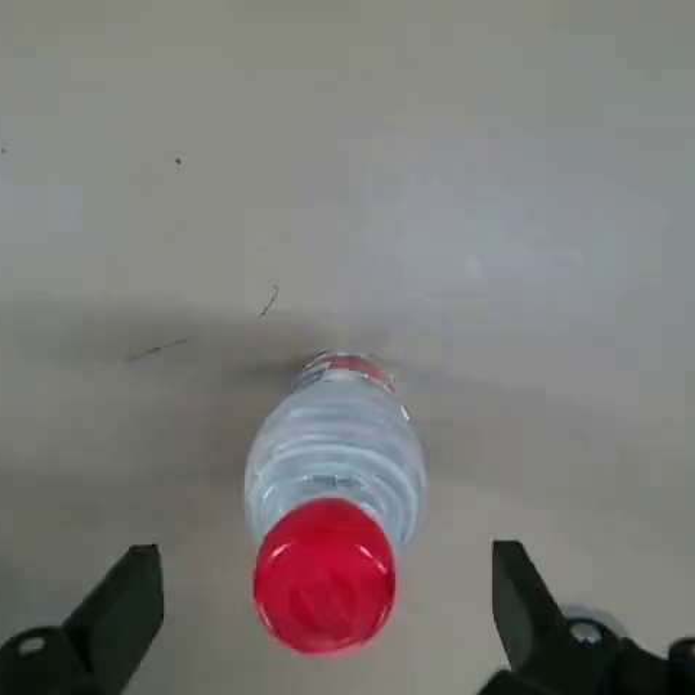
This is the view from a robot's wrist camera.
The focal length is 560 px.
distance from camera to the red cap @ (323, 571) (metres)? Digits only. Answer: 0.123
